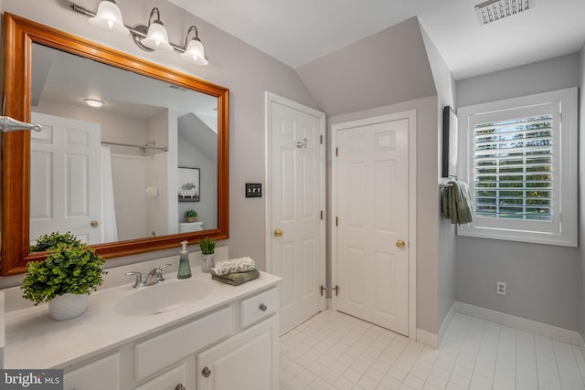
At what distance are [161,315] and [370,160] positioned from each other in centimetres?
210

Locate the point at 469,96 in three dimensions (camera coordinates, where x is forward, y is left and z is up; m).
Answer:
(2.66, -1.83, 1.02)

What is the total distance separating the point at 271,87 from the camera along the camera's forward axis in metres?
2.19

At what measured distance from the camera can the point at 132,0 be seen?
1.40 meters

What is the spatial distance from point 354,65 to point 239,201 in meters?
1.49

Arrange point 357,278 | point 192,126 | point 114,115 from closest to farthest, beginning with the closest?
point 114,115, point 192,126, point 357,278

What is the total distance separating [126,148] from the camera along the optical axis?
1394mm

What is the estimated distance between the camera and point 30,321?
996 mm

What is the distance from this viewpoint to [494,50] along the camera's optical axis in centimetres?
214

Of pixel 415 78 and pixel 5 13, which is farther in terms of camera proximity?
pixel 415 78

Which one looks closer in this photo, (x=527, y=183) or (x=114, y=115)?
(x=114, y=115)

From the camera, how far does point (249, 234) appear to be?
202cm

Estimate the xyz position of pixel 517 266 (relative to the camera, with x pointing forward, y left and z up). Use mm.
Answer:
(2447, -2148, -680)

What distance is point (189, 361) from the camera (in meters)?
1.10

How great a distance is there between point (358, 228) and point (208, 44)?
6.66ft

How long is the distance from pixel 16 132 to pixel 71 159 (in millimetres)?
200

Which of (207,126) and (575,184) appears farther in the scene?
(575,184)

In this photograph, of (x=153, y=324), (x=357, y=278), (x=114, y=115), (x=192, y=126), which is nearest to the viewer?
(x=153, y=324)

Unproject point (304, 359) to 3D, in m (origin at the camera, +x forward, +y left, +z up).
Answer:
(1.99, -0.10, -1.28)

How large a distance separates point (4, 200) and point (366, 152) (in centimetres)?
244

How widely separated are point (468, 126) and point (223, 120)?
246cm

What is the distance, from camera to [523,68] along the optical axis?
2.38 metres

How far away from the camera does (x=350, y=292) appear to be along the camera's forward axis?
2.67m
